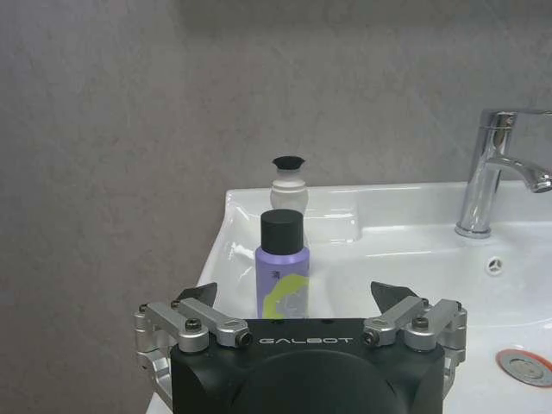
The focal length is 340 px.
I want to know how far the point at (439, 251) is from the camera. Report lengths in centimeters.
Roughly 48.3 centimeters from the viewpoint.

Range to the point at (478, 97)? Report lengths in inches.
Its depth is about 21.0 inches.

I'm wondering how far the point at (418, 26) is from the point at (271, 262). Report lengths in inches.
Best guess: 17.5 inches.

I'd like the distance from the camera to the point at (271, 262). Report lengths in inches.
I'd estimate 10.8 inches.

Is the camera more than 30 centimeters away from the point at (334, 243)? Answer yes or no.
yes

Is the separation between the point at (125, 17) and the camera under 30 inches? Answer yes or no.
yes

